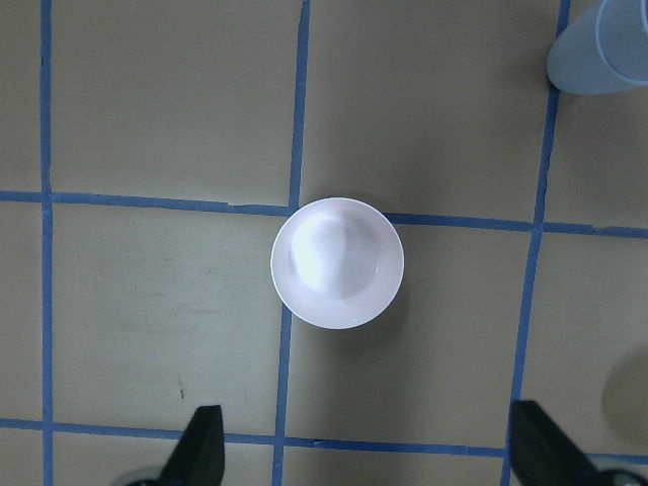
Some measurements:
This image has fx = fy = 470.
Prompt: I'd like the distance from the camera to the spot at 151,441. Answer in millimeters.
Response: approximately 488 millimeters

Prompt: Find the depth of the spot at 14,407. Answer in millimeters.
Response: approximately 483 millimeters

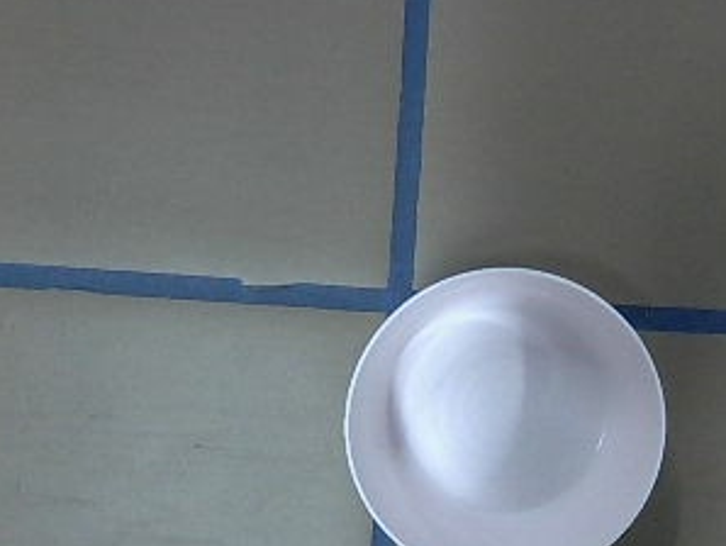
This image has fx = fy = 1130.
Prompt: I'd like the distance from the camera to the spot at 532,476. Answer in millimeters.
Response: approximately 454 millimeters

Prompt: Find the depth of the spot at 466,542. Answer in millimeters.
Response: approximately 436 millimeters

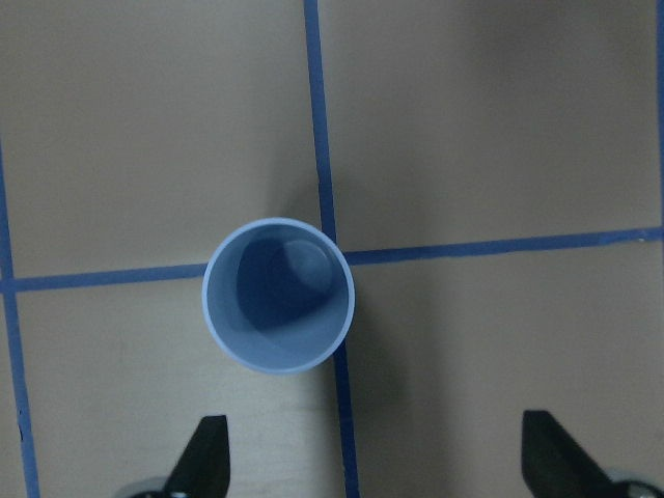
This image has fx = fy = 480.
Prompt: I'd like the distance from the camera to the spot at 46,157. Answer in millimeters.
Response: approximately 344 millimeters

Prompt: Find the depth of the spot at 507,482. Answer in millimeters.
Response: approximately 354 millimeters

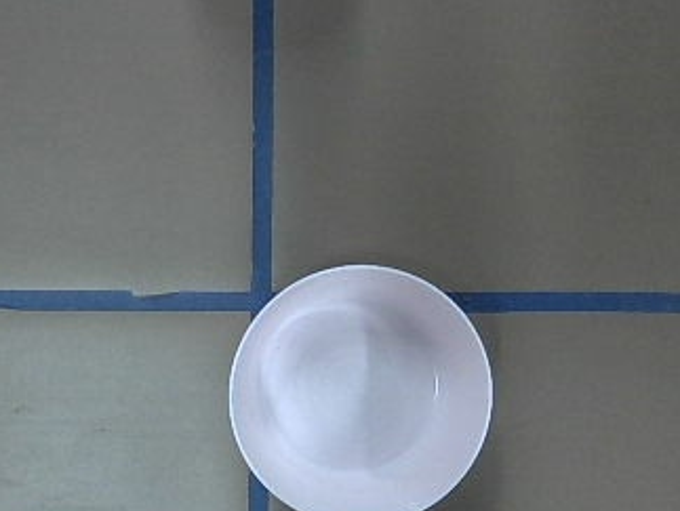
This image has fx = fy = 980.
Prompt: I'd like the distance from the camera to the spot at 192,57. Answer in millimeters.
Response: approximately 482 millimeters

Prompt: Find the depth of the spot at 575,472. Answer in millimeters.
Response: approximately 495 millimeters

